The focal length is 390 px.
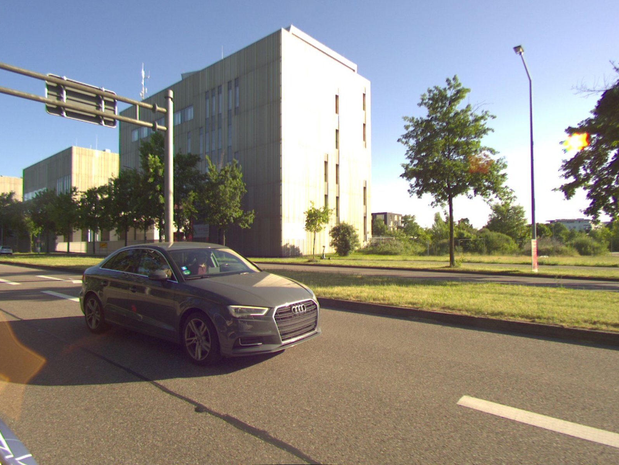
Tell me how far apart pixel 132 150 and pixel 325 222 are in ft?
153

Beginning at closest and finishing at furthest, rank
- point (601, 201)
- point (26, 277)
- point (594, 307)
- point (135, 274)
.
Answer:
point (135, 274)
point (594, 307)
point (26, 277)
point (601, 201)

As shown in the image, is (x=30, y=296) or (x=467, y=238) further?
(x=467, y=238)

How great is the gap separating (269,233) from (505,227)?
2279 inches

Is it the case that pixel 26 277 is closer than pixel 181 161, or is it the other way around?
pixel 26 277

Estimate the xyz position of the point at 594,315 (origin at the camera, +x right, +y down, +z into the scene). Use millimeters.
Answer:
(4368, 1230, 6064)

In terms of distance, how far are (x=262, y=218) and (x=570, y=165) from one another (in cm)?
2889

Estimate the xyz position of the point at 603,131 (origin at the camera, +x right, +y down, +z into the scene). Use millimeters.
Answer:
(13620, -4567, 18301)

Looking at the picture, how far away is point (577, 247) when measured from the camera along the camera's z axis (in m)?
51.4

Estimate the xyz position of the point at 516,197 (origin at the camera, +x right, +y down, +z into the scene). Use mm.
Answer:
(10560, -1755, 20057)

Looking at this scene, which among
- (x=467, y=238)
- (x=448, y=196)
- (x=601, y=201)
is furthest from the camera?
(x=467, y=238)

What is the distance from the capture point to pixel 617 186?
1865cm

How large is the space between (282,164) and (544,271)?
26.3m

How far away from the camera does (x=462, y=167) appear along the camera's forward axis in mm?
19145

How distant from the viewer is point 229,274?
626 centimetres

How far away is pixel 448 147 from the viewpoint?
21.6 m

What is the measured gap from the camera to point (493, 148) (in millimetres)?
21513

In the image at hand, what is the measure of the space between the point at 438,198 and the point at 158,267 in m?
18.3

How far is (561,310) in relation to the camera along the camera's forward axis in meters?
6.40

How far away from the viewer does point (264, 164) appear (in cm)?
4183

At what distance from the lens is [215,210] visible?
116 ft

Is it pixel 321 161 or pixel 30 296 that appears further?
pixel 321 161

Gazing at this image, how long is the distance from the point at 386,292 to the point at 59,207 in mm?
65271
